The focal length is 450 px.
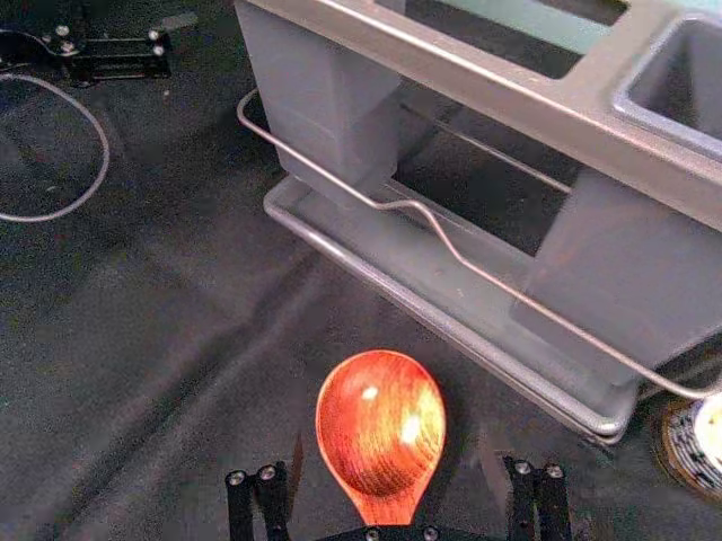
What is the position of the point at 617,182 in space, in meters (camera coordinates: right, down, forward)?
(0.070, -0.024, 0.120)

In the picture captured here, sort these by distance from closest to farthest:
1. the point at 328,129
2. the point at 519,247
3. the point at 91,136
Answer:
the point at 328,129, the point at 519,247, the point at 91,136

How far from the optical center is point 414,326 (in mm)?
254

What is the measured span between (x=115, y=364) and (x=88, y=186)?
0.453ft

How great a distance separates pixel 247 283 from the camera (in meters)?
0.27

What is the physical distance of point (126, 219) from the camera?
0.29m

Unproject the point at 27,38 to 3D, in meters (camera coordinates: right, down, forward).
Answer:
(-0.164, -0.115, 0.218)

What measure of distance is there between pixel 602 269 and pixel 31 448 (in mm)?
275

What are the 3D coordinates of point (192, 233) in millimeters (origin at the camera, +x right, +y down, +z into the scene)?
(-109, -25, 288)

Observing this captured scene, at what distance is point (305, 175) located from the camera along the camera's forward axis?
0.807 ft

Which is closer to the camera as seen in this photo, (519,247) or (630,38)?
(630,38)

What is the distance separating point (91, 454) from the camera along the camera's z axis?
0.22 metres

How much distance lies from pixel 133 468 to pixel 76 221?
0.17m

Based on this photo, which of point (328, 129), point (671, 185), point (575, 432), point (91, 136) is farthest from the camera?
point (91, 136)

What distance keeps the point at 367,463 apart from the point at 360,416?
21 mm

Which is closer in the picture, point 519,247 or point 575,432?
point 575,432

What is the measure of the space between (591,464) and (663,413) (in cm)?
4.4

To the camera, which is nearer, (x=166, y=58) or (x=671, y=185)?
(x=671, y=185)

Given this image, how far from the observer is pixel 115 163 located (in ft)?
1.04

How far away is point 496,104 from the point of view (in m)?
0.12

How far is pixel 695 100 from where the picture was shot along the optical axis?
132 millimetres

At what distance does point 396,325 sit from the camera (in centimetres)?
25.5

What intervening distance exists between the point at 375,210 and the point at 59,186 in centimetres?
22.2
